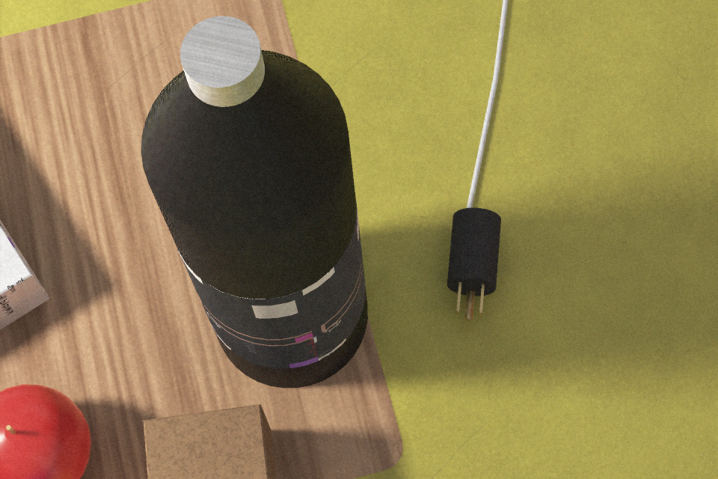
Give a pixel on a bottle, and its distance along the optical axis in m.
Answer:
[261, 203], 0.580 m

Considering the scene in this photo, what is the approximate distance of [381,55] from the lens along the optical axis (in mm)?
881

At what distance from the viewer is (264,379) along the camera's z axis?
2.615 ft

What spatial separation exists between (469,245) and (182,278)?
6.61 inches

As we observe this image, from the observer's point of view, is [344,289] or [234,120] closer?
[234,120]

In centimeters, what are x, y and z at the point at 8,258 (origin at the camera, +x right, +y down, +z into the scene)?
(-19.4, 1.1, 79.7)

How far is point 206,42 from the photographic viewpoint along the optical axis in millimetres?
535

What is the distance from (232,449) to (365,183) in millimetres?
193

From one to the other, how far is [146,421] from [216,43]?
275 millimetres

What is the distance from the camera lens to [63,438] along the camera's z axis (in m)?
0.749

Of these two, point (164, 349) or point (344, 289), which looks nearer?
point (344, 289)

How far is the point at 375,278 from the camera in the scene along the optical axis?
829 millimetres

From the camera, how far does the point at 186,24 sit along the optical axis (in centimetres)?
89.4

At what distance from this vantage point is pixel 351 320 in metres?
0.758

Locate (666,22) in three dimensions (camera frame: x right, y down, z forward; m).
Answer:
(0.188, -0.133, 0.881)

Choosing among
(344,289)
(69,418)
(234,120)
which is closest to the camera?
(234,120)

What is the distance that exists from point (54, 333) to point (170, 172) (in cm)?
27.3

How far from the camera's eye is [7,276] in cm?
79.3
